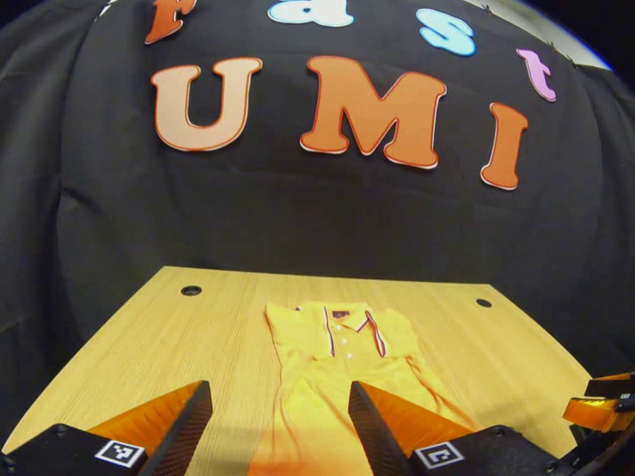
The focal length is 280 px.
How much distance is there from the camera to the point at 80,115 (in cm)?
49.9

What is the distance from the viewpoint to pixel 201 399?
10.8cm

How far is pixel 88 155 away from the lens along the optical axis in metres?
0.547

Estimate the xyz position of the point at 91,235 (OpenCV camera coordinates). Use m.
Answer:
(-0.660, -0.031, 0.612)

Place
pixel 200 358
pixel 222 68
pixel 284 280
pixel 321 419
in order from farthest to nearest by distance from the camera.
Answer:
pixel 284 280
pixel 222 68
pixel 200 358
pixel 321 419

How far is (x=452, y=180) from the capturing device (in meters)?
0.656

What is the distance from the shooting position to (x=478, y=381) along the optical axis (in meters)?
0.368

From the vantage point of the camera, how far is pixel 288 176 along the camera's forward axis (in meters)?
0.658

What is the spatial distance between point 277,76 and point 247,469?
81.8 cm

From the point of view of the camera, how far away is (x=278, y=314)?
21.49 inches

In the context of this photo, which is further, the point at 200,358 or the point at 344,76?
the point at 344,76

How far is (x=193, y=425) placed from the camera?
89 millimetres

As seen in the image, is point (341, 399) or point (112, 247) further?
point (112, 247)

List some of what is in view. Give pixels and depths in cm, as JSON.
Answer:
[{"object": "desk", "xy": [135, 349], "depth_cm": 37.0}]

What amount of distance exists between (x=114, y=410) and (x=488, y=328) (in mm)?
779

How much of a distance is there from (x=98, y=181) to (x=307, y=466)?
867 millimetres

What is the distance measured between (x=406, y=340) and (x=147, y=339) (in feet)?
1.642

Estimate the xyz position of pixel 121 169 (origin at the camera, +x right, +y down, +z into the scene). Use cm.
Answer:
(-51.9, -23.3, 59.0)
